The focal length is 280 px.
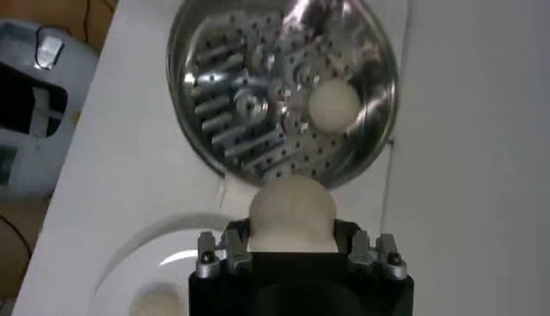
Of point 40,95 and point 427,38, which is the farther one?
point 40,95

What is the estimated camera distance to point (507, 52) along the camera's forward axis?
16.25 inches

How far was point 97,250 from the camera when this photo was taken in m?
0.453

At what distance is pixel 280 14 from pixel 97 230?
451 mm

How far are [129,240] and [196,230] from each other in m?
0.113

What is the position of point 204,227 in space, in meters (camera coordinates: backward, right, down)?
(-0.498, -0.131, 0.122)

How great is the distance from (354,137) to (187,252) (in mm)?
332

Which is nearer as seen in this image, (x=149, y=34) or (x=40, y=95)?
(x=149, y=34)

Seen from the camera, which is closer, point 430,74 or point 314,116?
point 314,116

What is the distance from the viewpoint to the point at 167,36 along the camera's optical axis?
0.524m

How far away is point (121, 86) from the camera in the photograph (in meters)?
0.494

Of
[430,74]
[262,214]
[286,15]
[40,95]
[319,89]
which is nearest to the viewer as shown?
[262,214]

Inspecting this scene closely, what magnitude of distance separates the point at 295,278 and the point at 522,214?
0.357 metres

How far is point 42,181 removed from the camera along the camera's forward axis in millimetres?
906

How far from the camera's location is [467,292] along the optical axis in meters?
0.394

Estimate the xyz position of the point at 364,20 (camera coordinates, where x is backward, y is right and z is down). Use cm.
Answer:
(-37.6, 11.6, -18.7)

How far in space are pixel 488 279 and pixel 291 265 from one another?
1.191 feet

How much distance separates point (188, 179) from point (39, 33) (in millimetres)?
925

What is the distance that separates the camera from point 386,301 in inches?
5.23

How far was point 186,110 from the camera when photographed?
1.199 ft

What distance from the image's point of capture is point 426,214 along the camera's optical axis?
494 millimetres

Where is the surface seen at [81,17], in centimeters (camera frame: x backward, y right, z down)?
(-120.5, -85.1, -61.2)

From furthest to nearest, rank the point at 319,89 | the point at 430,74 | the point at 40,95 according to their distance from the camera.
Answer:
the point at 40,95
the point at 430,74
the point at 319,89
